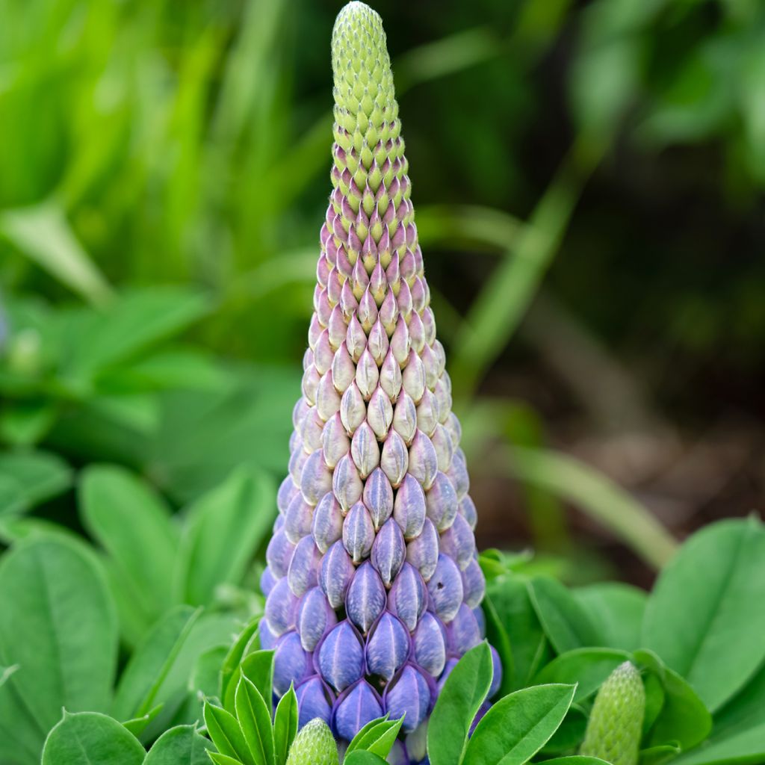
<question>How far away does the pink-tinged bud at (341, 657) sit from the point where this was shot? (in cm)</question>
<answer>Its depth is about 27.3 centimeters.</answer>
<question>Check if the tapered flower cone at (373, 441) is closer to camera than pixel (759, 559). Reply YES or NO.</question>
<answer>YES</answer>
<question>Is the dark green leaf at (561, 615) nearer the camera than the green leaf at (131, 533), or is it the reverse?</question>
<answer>The dark green leaf sits closer.</answer>
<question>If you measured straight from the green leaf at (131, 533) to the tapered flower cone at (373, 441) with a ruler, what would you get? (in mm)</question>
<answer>Approximately 126 millimeters.</answer>
